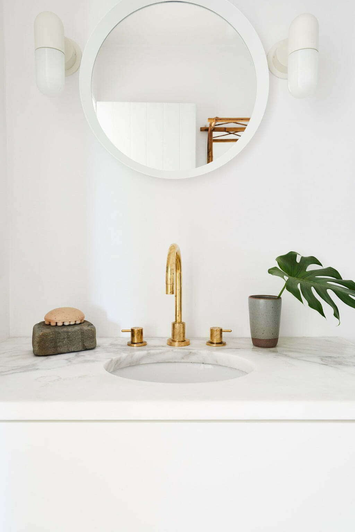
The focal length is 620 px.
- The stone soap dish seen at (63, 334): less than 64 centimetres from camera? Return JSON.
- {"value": false}
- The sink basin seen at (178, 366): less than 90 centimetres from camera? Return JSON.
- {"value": false}
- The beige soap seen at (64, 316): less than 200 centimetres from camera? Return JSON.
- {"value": true}
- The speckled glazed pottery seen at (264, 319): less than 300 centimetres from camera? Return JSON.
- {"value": true}
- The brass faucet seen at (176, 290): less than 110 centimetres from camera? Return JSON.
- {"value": false}
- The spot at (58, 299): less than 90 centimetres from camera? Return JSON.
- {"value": false}
